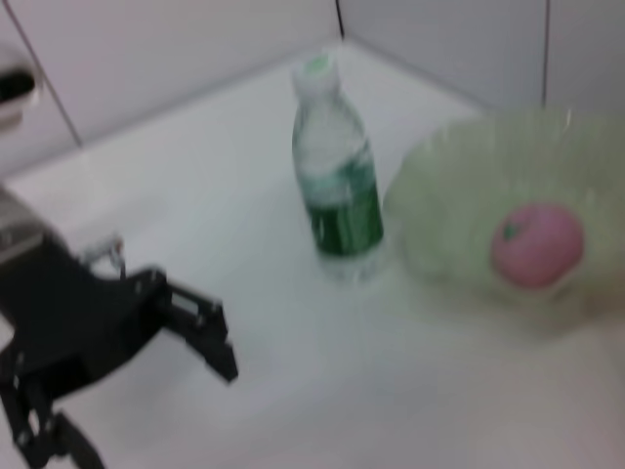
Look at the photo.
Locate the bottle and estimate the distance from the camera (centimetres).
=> column 336, row 186, 42.9 cm
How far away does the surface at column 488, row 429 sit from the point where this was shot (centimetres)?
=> Its depth is about 37.0 cm.
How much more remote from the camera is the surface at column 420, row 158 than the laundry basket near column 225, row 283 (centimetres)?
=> I can't see the laundry basket here.
